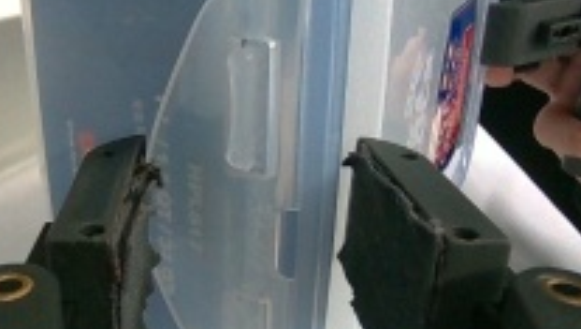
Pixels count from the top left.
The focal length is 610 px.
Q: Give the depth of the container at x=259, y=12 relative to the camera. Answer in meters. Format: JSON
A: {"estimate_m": 0.089}
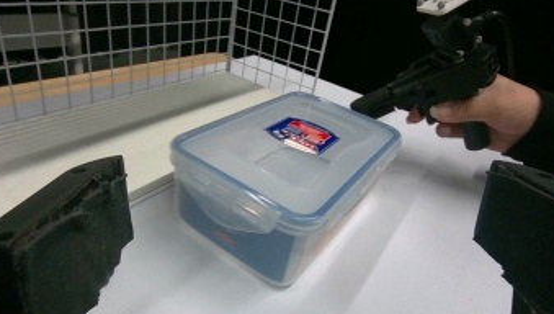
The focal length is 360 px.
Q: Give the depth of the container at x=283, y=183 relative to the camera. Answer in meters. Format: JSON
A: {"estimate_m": 0.231}
